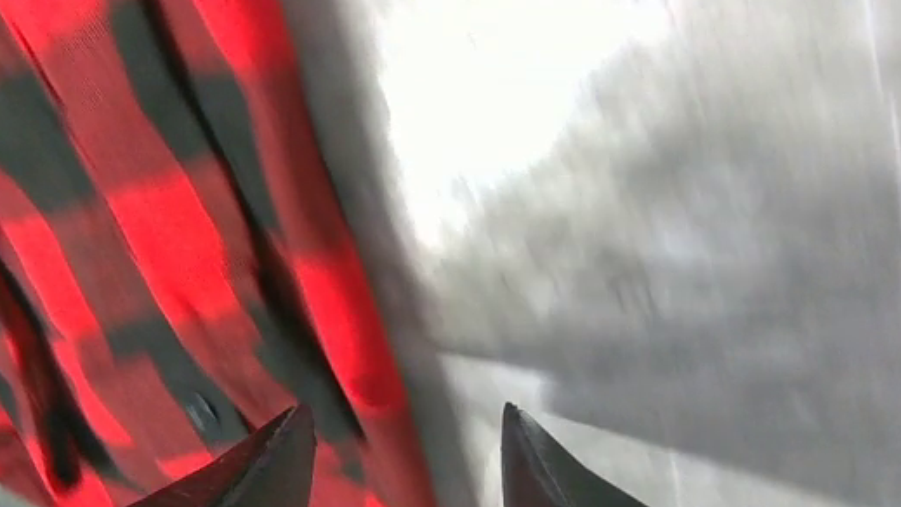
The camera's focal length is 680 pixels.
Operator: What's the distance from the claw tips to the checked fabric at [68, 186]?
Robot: 110 mm.
